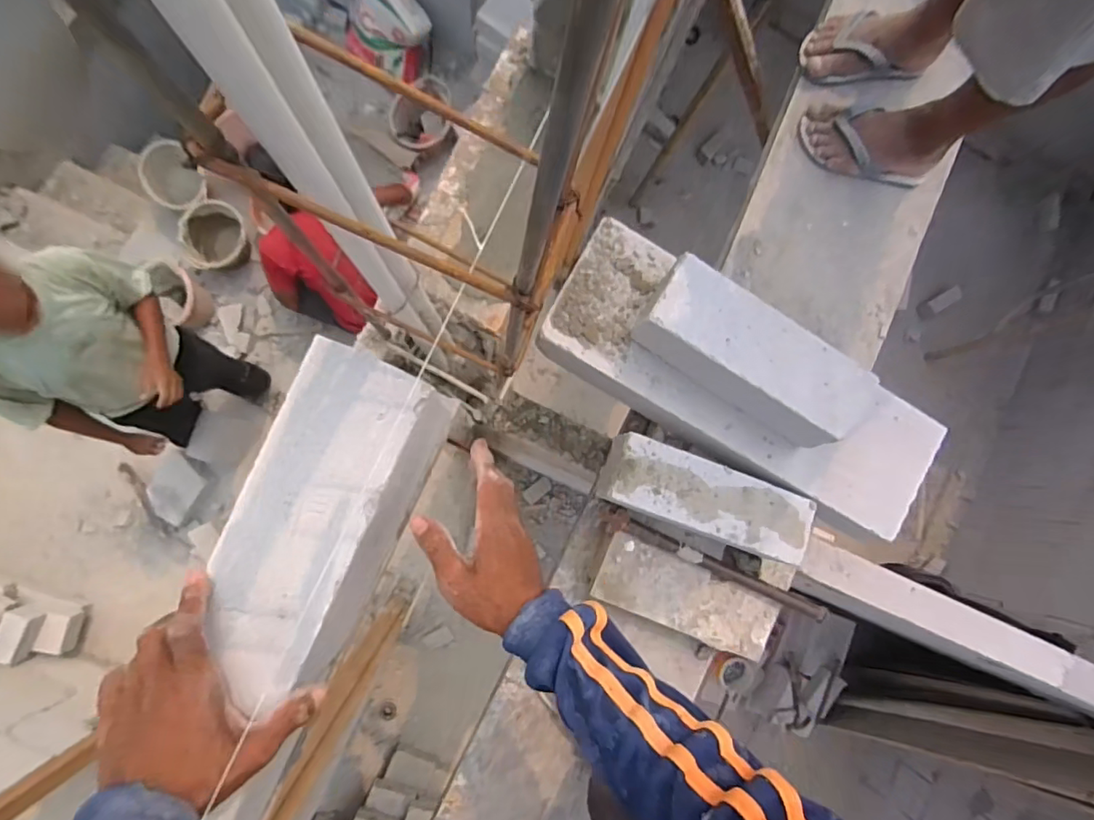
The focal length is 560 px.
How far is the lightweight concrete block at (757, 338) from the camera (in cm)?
73.4
